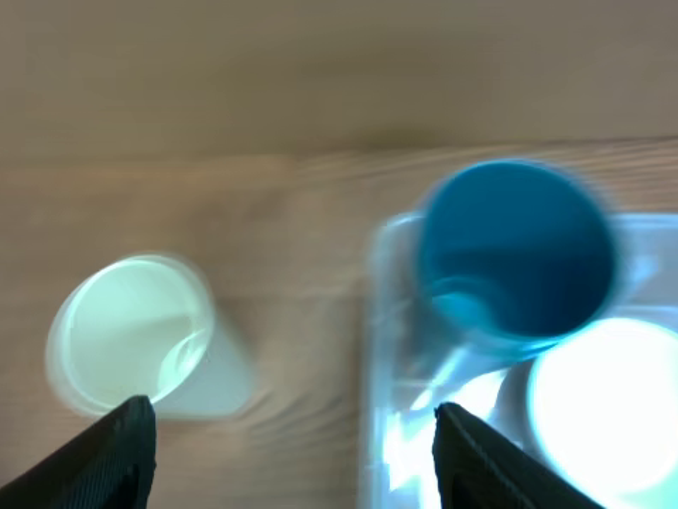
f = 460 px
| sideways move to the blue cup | 125 mm right |
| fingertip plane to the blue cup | 162 mm |
